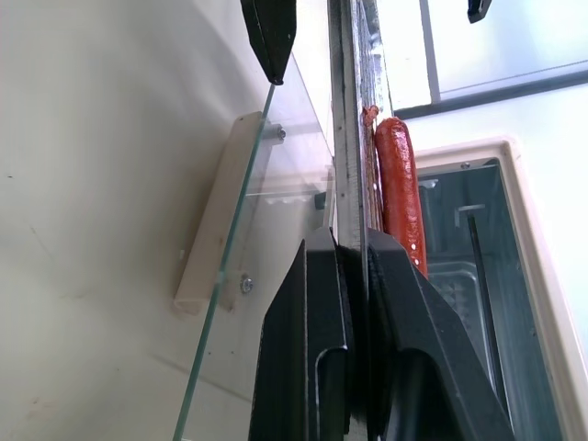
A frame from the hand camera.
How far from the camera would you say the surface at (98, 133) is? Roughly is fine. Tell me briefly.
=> It's about 16 cm away.
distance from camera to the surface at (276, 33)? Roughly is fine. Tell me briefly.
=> The camera is 15 cm from the surface at (276, 33).
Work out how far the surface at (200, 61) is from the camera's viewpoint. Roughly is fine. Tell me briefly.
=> That's 25 cm.
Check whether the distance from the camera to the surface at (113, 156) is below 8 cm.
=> no
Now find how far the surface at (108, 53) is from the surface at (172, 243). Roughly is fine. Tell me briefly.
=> About 10 cm, straight-line.
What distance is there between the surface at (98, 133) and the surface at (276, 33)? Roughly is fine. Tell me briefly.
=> Somewhere around 9 cm.
